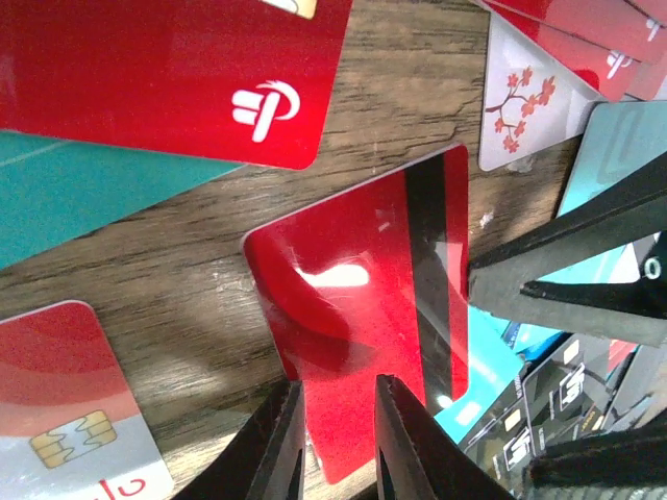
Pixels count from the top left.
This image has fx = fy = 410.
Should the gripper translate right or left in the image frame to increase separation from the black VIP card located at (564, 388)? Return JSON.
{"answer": "left"}
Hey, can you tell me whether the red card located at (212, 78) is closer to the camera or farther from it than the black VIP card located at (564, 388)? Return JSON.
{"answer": "closer"}
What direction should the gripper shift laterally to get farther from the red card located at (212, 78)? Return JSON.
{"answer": "right"}
